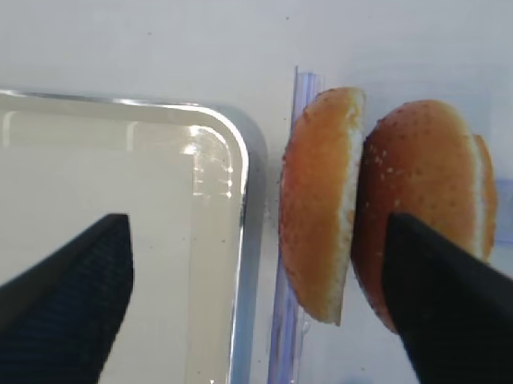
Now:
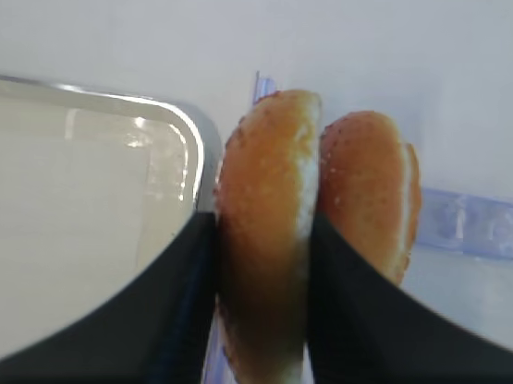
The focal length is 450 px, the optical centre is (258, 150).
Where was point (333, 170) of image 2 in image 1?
[390, 169]
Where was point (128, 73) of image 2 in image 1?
[166, 80]
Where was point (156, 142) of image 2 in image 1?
[200, 148]
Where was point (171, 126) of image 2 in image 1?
[213, 130]
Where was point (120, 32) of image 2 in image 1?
[155, 39]
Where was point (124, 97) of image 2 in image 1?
[163, 105]
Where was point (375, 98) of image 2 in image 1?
[430, 83]
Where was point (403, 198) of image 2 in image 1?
[474, 196]
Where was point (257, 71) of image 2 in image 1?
[296, 66]
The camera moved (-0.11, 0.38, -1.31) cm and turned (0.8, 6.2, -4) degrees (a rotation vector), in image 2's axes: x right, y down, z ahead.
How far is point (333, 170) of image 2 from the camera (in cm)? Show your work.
In image 1: (390, 169)
Lens distortion: small
With the camera's turn undone = (390, 169) rotated by (-0.8, -6.2, 4) degrees = (337, 182)
Shift in y = 182 - 170 = 12 px
Pixels from centre = 182 - 150 = 32 px
Depth = (focal length * move down - pixels from centre * move ahead) / shift = (450 * 0.38 - 32 * (-1.31)) / 12 = (171 - (-41.92)) / 12 = 212.92 / 12 = 17.7 cm
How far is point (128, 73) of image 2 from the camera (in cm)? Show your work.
In image 1: (166, 80)
Lens distortion: small
With the camera's turn undone = (166, 80) rotated by (-0.8, -6.2, 4) degrees = (119, 76)
Shift in x = 119 - 128 = -9 px, too small to triangulate
Depth by eye ≈ 25.9 cm
